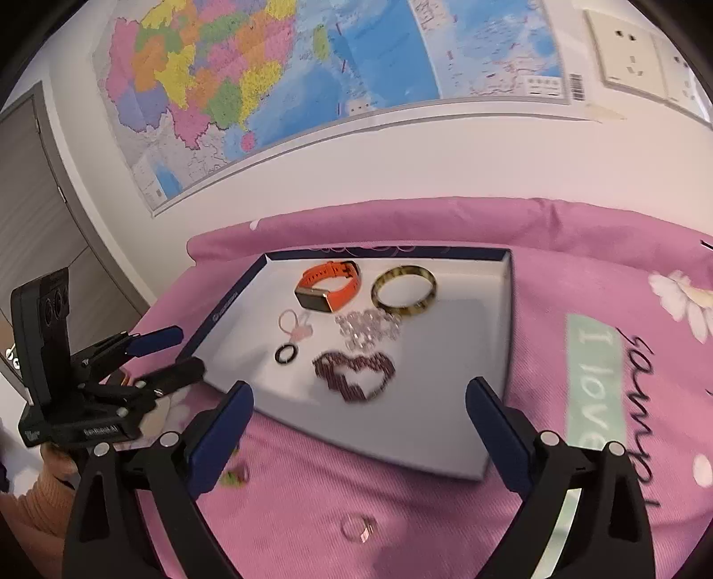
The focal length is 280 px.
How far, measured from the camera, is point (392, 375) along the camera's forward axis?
194 mm

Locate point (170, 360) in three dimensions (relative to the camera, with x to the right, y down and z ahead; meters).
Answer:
(-0.251, 0.070, 0.298)

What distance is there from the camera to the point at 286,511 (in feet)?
0.461

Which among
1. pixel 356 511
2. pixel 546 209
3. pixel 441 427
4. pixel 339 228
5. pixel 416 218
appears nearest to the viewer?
pixel 356 511

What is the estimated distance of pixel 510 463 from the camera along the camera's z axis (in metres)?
0.065

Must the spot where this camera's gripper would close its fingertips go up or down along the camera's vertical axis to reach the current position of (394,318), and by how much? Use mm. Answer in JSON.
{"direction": "up", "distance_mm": 28}

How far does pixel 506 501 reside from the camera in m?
0.108

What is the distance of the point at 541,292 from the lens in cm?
19.6

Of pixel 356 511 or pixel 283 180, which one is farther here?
pixel 283 180

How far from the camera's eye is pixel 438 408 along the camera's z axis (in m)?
0.166

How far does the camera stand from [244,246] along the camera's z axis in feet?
1.516

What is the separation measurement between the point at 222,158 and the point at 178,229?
13.09 inches

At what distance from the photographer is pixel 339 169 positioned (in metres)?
0.318

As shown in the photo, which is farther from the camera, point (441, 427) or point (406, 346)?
point (406, 346)

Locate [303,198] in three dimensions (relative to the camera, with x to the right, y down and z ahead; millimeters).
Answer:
(-81, -162, 374)

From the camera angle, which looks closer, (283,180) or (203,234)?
(283,180)

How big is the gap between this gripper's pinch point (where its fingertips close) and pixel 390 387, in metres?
0.067

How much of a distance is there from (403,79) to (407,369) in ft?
0.914

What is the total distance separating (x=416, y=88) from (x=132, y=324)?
1583mm

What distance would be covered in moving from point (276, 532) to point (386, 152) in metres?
0.370

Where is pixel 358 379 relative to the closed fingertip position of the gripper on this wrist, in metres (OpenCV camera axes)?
(-0.001, 0.017, 0.072)

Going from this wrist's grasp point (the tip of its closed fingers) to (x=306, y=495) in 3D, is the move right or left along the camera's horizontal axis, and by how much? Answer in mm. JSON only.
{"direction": "left", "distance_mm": 35}

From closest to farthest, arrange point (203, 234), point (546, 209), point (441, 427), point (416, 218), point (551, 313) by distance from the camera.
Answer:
point (441, 427)
point (551, 313)
point (546, 209)
point (416, 218)
point (203, 234)

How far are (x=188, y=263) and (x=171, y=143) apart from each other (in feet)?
1.310

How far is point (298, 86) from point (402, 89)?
0.419ft

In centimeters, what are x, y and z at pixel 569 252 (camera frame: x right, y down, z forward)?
(22.8, -6.0, 22.5)

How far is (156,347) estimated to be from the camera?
0.200 meters
